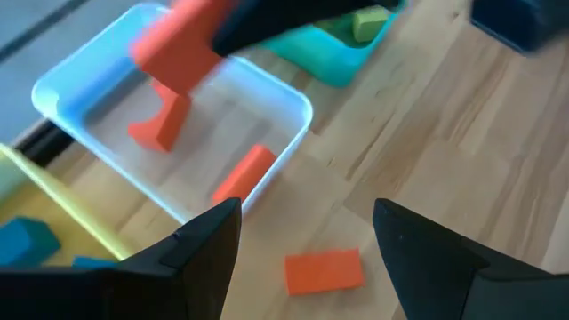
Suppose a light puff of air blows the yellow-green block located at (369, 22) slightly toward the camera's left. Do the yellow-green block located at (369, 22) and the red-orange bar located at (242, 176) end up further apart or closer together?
closer together
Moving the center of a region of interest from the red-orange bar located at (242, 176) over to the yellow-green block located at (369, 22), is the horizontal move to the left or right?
right
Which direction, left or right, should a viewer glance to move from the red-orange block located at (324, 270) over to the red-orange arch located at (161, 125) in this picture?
left
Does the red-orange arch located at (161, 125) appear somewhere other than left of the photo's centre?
no
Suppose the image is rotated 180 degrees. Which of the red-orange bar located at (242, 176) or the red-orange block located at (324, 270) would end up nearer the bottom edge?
the red-orange bar
